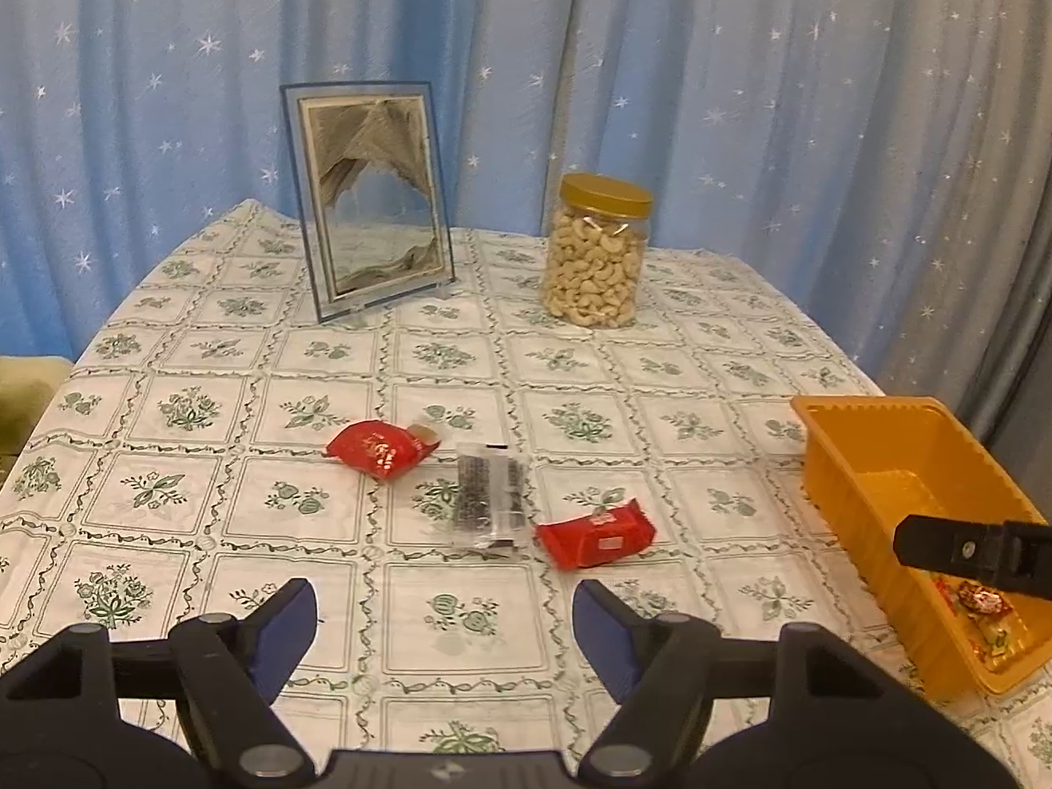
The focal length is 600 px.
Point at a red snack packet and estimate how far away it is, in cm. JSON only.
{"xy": [619, 532], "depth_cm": 33.0}
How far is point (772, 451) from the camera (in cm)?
44.2
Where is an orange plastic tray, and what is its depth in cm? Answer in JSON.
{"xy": [881, 460], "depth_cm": 42.2}
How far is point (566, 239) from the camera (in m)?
0.543
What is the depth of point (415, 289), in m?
0.580
